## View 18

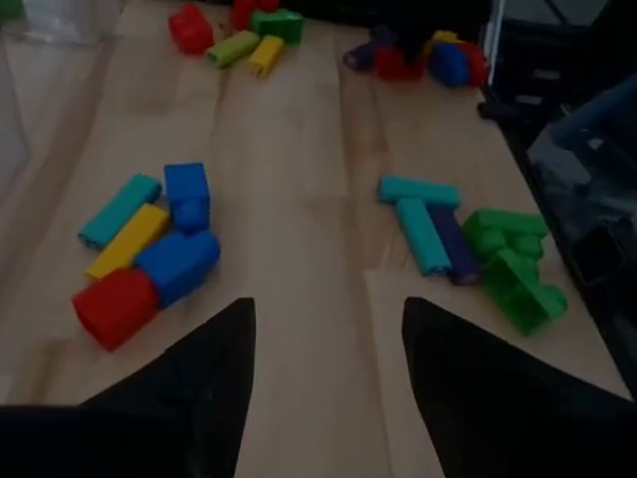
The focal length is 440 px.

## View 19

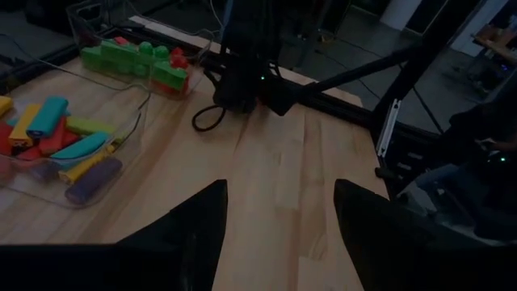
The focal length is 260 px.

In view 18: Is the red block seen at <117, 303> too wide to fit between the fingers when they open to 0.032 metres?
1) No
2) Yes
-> 2) Yes
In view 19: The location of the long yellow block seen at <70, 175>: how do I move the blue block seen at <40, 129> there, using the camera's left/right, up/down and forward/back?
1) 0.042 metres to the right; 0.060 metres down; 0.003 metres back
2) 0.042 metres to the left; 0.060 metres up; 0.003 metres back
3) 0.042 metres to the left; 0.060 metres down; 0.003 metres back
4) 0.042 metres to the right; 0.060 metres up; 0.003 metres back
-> 1) 0.042 metres to the right; 0.060 metres down; 0.003 metres back
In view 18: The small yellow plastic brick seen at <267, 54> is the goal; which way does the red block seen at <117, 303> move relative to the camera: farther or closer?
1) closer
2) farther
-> 2) farther
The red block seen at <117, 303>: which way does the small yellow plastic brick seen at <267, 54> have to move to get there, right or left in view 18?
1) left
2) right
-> 1) left
